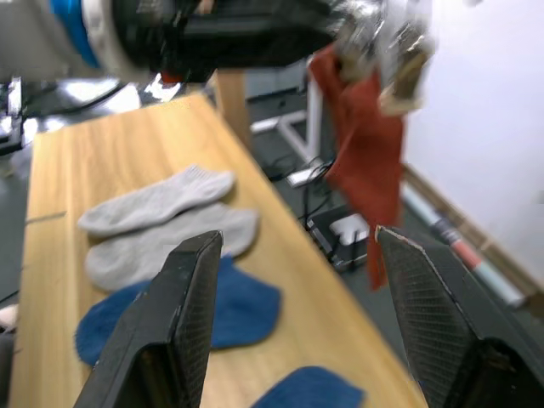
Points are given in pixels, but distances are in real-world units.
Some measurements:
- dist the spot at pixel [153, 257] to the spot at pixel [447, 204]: 106.9 cm
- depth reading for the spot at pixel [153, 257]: 34.1 cm
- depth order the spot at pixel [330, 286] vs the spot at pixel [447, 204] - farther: The spot at pixel [447, 204]
